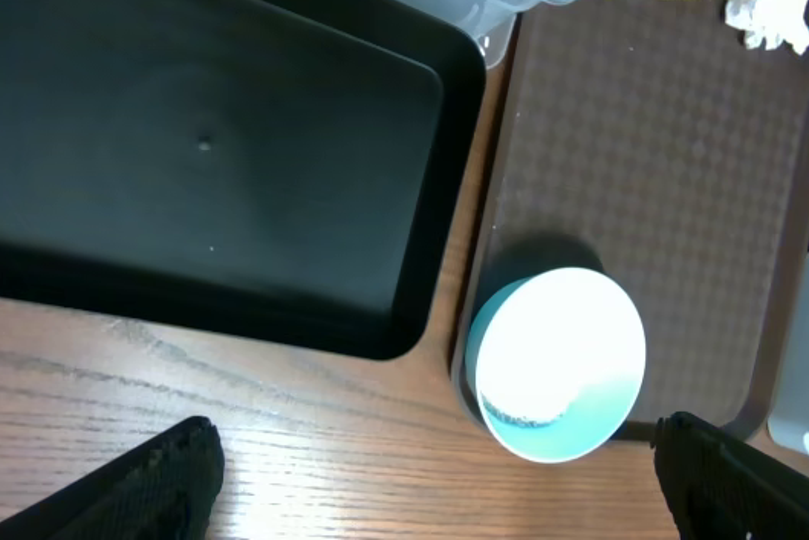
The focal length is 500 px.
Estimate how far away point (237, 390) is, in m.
0.279
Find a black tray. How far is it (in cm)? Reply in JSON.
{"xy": [208, 136], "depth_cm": 26.5}
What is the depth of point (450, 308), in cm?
31.9
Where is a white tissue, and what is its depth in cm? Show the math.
Position in the image: (765, 11)
Opposite edges: (725, 19), (803, 22)
Span in pixels = √((803 − 725)² + (22 − 19)²) = 78 px
Real span ≈ 5.7 cm
Distance = focal length × real span / span in pixels = 500 × 5.7 / 78 = 36.5 cm
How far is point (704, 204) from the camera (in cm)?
38.6
